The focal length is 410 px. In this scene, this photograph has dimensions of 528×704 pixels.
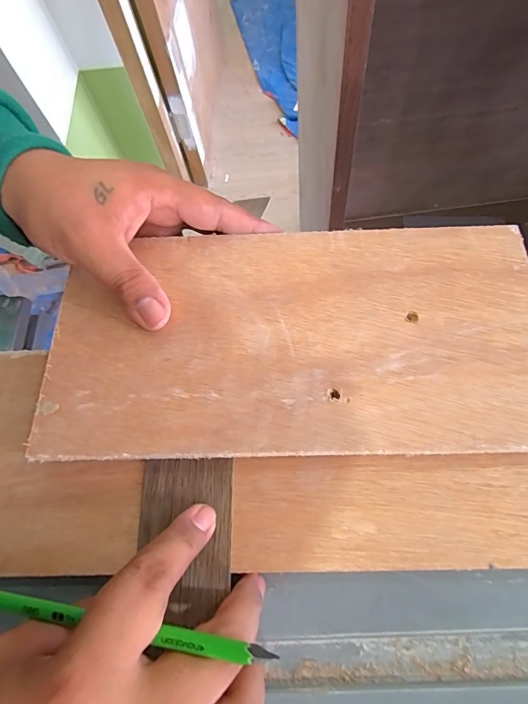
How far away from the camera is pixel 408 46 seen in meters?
0.614

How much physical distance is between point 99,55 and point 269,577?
3.653 feet

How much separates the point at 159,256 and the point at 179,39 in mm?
1138

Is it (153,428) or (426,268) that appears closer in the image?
(153,428)

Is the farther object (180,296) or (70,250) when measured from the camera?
(180,296)

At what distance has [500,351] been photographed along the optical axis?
21.7 centimetres

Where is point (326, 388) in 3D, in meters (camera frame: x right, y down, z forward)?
(0.034, 0.019, 0.217)

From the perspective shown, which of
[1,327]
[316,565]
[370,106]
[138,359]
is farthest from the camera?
[370,106]

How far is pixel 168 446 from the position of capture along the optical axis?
213mm

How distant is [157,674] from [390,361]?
6.71 inches

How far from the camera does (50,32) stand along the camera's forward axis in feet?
2.901

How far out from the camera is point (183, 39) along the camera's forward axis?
44.10 inches

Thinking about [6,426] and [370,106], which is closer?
[6,426]

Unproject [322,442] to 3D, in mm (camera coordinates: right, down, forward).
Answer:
(30, 46, 207)

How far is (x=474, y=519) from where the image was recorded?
20.5 cm

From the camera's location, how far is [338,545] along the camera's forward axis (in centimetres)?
20.7

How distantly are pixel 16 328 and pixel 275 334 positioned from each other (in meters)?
0.207

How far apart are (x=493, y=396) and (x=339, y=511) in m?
0.101

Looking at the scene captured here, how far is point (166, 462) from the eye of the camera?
228 mm

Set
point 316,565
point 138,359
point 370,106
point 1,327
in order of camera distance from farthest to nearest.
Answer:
1. point 370,106
2. point 1,327
3. point 138,359
4. point 316,565

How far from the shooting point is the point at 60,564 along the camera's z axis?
0.707 feet

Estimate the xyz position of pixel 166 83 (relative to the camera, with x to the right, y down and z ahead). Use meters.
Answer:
(-0.250, -0.692, 1.055)

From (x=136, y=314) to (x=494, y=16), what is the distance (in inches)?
28.38
